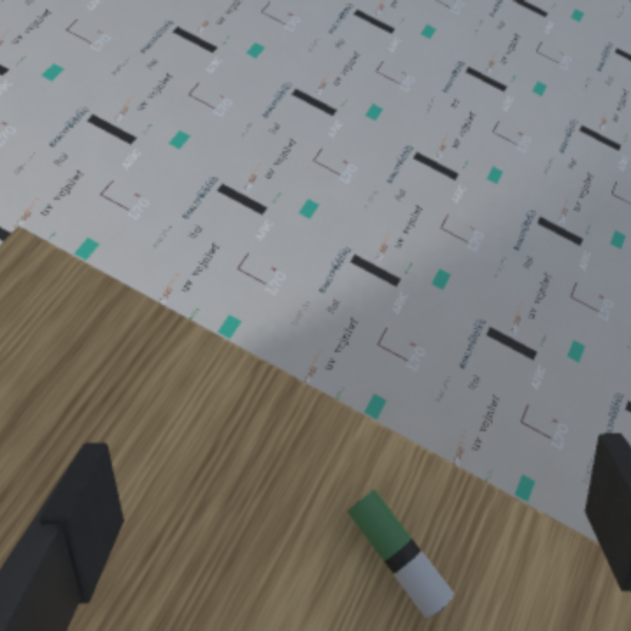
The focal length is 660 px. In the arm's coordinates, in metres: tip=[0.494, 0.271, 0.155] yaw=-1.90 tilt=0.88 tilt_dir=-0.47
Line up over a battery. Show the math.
Battery: pixel (400, 554)
Where the gripper would land, going straight down: (304, 534)
Error right in the image ≈ 0.035 m
Error up in the image ≈ -0.009 m
Image right, in the arm's axes = (cos(yaw), sin(yaw)) = (cos(-1.90), sin(-1.90)) = (-0.323, -0.946)
Image up, in the arm's axes = (-sin(yaw), cos(yaw)) = (0.946, -0.323)
Move = error right * image right + error up * image up = 0.035 * (-0.323, -0.946) + (-0.009) * (0.946, -0.323) = (-0.020, -0.030) m
Goal = tip + move = (0.494, 0.271) + (-0.020, -0.030) = (0.474, 0.241) m
Distance to move = sqrt((-0.020)^2 + (-0.030)^2) = 0.036 m
Lined up already (within 0.02 m)? 0.036 >= 0.02, so no
